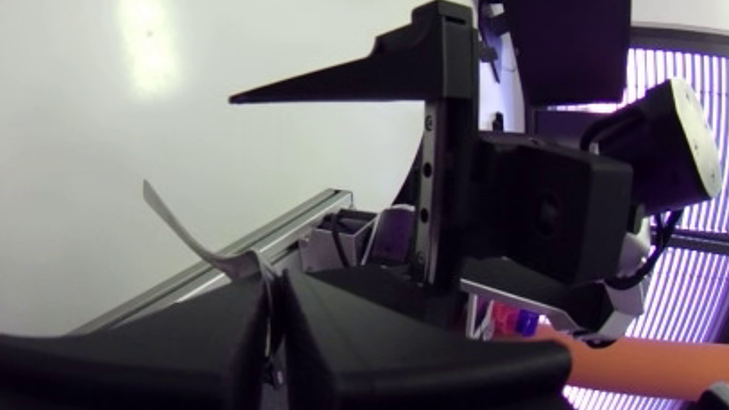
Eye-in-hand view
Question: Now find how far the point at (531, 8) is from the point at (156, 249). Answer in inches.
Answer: 50.0 in

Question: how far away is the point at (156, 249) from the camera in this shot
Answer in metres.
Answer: 0.323 m

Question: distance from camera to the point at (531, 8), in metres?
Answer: 1.121 m

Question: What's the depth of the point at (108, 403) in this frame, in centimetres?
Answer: 3.7 cm

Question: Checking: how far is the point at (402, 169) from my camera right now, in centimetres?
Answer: 75.2 cm

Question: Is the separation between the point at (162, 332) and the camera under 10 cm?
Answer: yep

